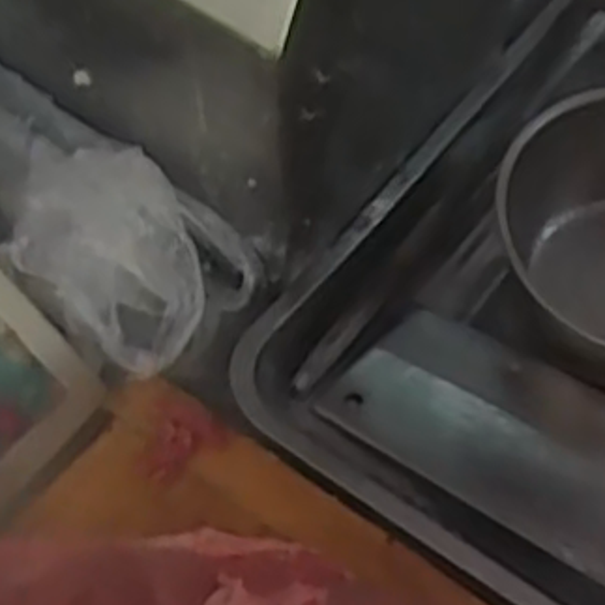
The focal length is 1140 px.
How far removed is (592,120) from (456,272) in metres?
0.114

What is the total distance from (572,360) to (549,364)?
1.3 centimetres

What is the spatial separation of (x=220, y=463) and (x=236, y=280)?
0.342ft

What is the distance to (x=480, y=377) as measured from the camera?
592 mm

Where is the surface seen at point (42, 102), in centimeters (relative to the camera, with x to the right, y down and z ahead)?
(-13.0, -10.0, 59.1)

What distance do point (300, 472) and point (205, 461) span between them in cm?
4.5

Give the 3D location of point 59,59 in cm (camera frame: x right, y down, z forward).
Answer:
(-11.9, -12.0, 57.8)

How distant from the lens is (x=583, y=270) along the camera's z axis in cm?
63.1

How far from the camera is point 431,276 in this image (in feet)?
2.122

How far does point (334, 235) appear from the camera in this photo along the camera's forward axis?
59.8cm

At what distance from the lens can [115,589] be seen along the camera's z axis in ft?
1.514

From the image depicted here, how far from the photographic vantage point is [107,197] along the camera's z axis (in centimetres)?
54.3

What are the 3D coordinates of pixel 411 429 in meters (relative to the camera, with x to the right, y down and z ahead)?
(0.057, 0.067, 0.592)

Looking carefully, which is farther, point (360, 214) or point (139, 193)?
point (360, 214)

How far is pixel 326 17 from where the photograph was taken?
0.460 meters

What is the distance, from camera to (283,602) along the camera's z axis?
45.1 centimetres

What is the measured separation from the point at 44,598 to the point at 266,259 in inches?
7.91

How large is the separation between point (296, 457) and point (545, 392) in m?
0.140

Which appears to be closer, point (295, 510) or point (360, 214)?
point (295, 510)

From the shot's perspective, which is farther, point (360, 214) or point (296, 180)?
point (360, 214)

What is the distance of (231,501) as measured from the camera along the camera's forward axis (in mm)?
528
